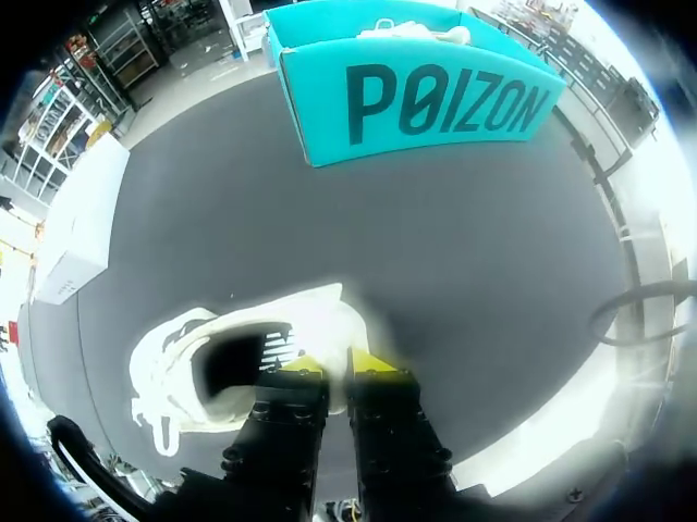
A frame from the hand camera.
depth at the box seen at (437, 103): 190 millimetres
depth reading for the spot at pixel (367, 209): 244 millimetres
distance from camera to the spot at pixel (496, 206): 239 millimetres
